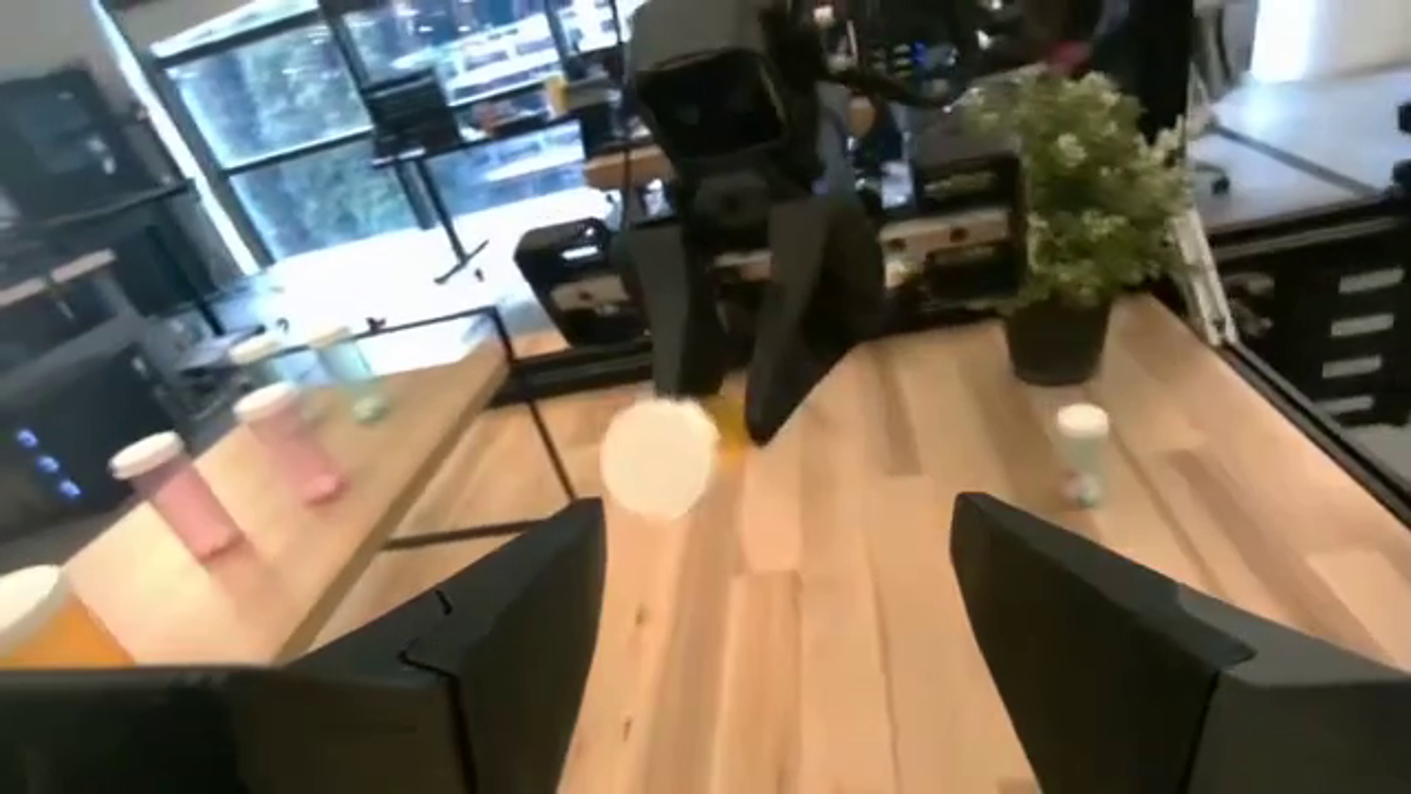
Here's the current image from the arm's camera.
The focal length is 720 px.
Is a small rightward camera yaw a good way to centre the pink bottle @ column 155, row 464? no
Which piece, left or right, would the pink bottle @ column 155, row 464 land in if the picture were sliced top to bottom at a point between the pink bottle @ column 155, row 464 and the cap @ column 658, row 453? left
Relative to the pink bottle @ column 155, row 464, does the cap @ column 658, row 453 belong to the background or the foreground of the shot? the foreground
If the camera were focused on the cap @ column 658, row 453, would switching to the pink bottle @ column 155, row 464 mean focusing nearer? no
